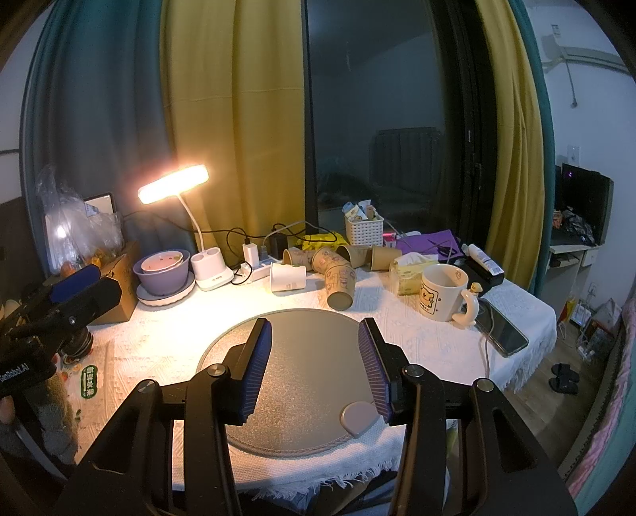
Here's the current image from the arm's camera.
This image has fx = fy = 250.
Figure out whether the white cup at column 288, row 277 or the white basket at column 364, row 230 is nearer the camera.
the white cup

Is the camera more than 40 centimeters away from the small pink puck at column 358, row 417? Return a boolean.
false

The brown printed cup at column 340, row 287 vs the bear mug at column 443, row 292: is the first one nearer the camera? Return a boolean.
false

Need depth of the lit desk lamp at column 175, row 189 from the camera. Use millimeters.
approximately 434 millimeters

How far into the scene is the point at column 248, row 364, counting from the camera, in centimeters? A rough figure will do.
approximately 8 centimeters

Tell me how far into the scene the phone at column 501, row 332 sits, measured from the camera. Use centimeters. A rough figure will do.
approximately 35 centimeters

